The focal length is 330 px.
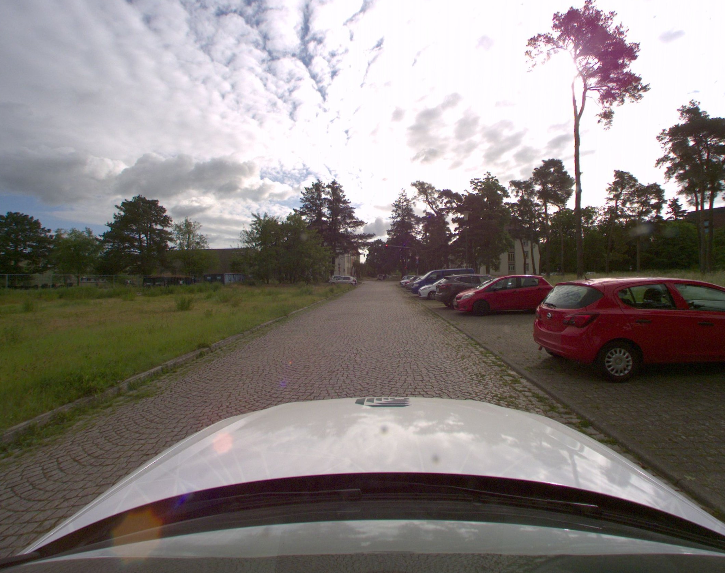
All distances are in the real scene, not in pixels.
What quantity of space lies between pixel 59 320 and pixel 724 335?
1833 centimetres

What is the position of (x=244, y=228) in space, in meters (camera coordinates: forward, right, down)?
(46.89, -16.38, -8.08)

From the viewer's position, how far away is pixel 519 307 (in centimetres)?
1222

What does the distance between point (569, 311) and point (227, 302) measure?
1900 cm

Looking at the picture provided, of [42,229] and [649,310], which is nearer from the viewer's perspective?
[649,310]

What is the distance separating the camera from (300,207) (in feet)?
216

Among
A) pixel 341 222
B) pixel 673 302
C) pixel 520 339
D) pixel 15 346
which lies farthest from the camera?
pixel 341 222

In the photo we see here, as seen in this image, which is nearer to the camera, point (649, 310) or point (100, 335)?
point (649, 310)

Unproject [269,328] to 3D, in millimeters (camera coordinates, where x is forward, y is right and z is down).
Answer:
(10506, -2850, 1288)

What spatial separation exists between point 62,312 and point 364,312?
46.9 feet

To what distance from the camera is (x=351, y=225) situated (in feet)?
236

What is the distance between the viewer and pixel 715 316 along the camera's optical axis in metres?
4.54

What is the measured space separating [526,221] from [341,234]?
45282mm

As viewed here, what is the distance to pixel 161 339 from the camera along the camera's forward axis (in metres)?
7.88

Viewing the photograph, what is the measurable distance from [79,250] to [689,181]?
105m

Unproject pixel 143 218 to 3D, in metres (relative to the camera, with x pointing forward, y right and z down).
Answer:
(68.26, -43.91, -13.54)

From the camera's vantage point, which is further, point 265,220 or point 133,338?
point 265,220

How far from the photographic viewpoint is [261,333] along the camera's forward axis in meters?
9.91

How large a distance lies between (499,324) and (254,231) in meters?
41.2

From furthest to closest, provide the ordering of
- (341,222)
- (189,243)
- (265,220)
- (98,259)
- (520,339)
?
(98,259) → (189,243) → (341,222) → (265,220) → (520,339)

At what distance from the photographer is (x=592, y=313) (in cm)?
472

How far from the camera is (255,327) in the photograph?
10.4 meters

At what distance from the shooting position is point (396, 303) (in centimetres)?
1829
